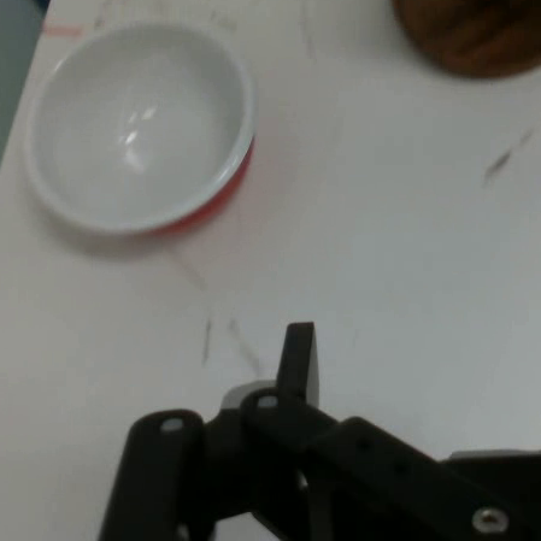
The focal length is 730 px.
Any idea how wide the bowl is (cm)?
14.3
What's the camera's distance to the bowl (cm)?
49.8
